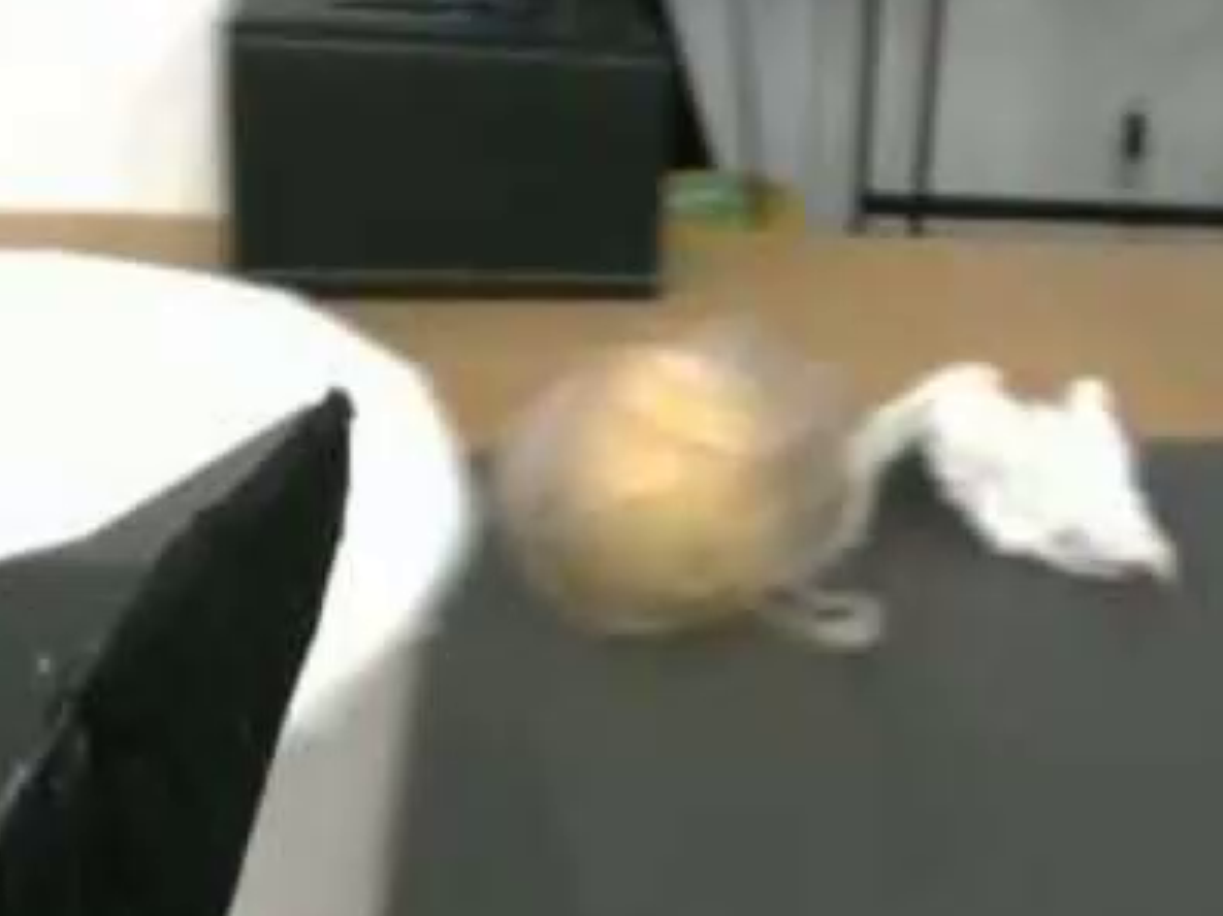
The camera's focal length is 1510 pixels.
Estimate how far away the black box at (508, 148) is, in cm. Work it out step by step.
Physical size ≈ 19.6 cm
Opposite edges: (226, 130), (665, 158)
Size in the image = √((665 - 226)² + (158 - 130)²) = 440 px
Distance = focal length × physical size / size in the image = 1510 × 19.6 / 440 = 67.3 cm
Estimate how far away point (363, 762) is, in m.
0.266
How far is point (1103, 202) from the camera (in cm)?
341.7
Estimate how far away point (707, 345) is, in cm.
49.0
